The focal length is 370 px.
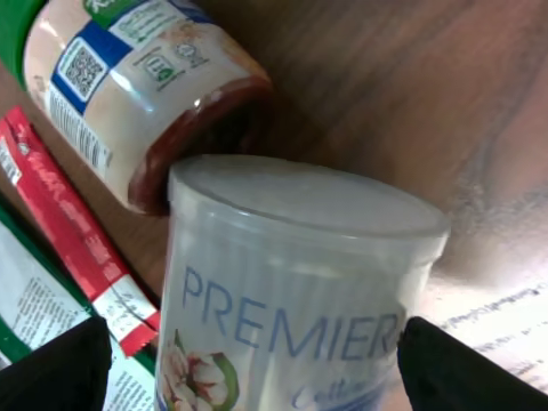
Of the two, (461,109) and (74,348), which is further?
(461,109)

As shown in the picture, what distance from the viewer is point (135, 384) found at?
19.3cm

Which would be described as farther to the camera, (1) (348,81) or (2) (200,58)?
(1) (348,81)

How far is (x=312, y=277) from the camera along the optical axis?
0.258 feet

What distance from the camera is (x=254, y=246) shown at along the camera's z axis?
0.253ft

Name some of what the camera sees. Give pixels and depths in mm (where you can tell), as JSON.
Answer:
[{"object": "jar", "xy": [125, 80], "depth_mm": 95}, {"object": "clear plastic tub", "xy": [296, 285]}]

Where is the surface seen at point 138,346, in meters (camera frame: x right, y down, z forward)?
(-0.071, 0.074, 0.191)

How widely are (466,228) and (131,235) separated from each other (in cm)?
15.4

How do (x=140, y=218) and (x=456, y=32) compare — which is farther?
(x=140, y=218)

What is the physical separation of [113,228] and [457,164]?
6.49 inches

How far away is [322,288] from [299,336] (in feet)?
0.040

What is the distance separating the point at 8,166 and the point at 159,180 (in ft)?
0.527

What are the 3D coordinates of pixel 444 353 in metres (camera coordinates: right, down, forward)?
(0.034, 0.030, 0.076)

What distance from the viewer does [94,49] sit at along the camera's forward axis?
0.321 feet

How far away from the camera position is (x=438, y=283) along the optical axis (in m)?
0.140

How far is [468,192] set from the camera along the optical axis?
0.433 feet

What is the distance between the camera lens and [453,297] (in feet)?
0.458

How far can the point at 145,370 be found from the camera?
191 millimetres
